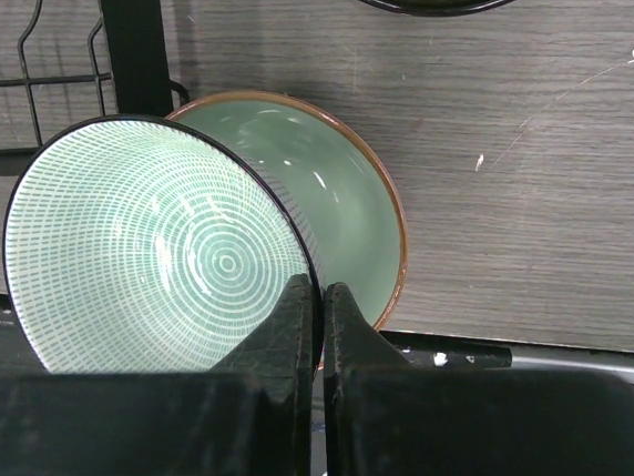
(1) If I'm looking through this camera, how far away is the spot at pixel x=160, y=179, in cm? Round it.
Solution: 16
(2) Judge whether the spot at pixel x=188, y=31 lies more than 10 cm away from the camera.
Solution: Yes
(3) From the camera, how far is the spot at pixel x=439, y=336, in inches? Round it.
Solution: 10
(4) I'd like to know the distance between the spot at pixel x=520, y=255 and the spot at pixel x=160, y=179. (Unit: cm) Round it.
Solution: 18
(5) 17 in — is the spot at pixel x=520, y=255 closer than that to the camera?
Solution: Yes
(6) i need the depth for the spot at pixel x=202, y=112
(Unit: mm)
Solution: 180
